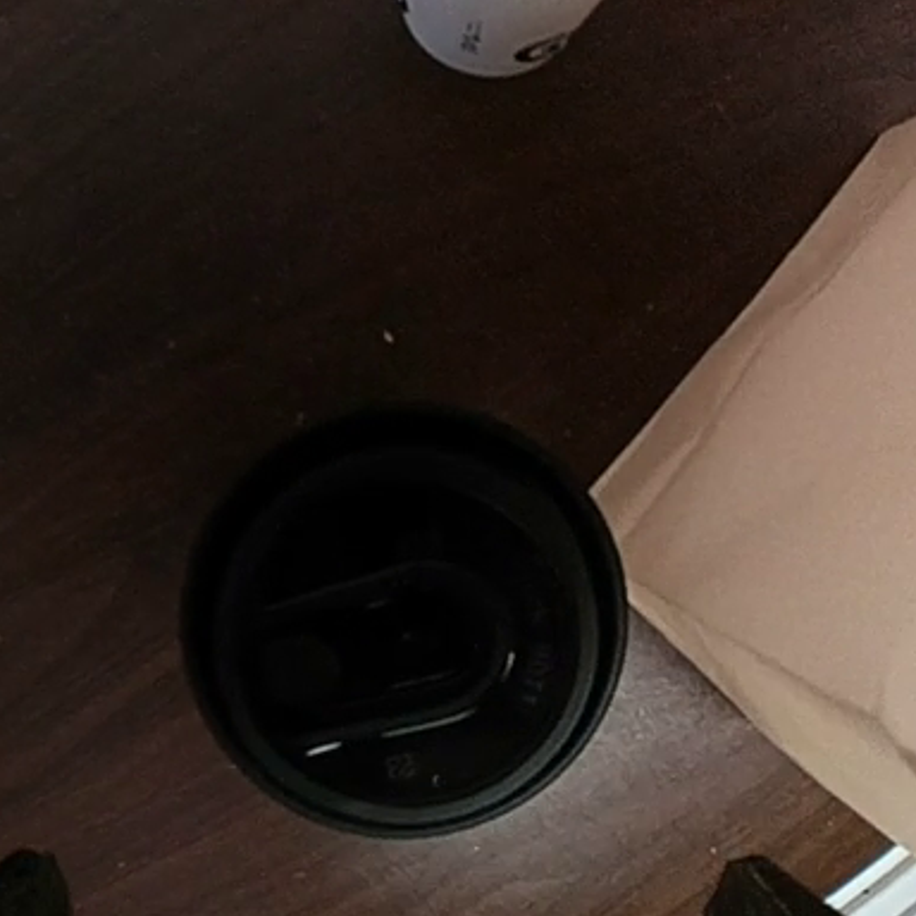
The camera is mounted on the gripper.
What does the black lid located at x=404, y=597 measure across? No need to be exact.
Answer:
0.08 m
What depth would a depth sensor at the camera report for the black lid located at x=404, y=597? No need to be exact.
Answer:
0.14 m
